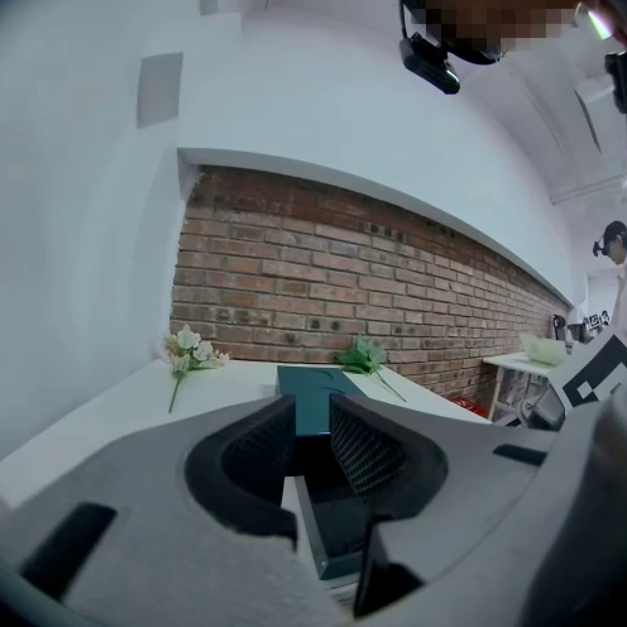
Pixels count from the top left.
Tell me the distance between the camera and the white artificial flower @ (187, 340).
18.2 inches

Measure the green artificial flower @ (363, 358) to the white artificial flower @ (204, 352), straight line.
19.4 inches

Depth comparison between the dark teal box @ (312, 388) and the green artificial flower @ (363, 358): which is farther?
the green artificial flower

